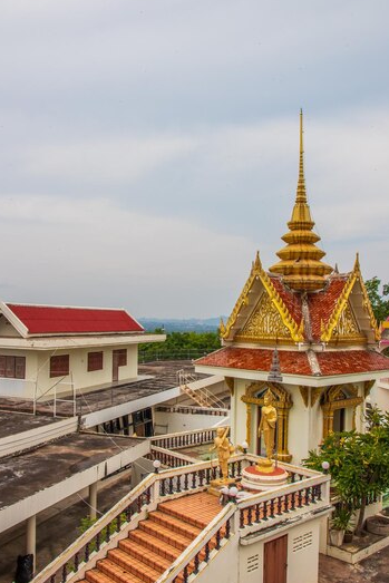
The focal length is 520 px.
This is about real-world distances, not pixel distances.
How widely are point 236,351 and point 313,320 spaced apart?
2608mm

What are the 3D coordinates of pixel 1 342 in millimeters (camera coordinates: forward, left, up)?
(21307, 7863, -2102)

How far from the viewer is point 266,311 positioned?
1630 centimetres

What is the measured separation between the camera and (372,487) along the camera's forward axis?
12.9 metres

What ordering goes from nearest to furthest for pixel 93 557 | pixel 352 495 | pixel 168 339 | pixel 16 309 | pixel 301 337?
pixel 93 557 < pixel 352 495 < pixel 301 337 < pixel 16 309 < pixel 168 339

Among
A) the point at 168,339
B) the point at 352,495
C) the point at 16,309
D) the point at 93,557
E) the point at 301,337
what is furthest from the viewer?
the point at 168,339

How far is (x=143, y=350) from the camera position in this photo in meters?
52.9

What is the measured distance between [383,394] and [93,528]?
73.4 ft

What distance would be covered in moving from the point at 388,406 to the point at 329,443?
17179 millimetres

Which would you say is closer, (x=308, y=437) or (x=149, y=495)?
(x=149, y=495)

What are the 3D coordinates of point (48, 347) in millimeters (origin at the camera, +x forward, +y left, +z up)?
(20801, 5811, -2229)

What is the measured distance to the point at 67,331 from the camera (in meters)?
23.2

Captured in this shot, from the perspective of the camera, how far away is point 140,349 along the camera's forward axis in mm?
54353

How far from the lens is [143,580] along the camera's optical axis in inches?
387

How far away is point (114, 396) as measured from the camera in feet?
74.2

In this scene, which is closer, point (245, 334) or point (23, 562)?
point (23, 562)

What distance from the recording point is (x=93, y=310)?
26810mm

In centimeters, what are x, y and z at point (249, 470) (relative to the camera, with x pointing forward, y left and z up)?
(1216, -128, -420)

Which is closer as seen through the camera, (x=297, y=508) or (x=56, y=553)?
(x=297, y=508)

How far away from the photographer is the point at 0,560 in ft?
45.4

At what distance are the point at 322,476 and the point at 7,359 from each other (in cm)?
1503

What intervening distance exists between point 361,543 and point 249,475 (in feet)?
14.2

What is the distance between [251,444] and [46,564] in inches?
263
